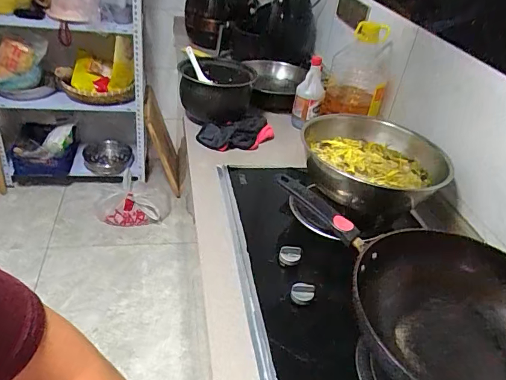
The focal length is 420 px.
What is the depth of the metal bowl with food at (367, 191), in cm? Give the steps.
Edge pixels: (301, 132), (452, 180)
Real size ≈ 36.3 cm
Apparent size = sqrt((452 - 301)^2 + (180 - 132)^2) = 158 px
Distance from the camera = focal length * real size / apparent size = 420 * 36.3 / 158 = 96.5 cm
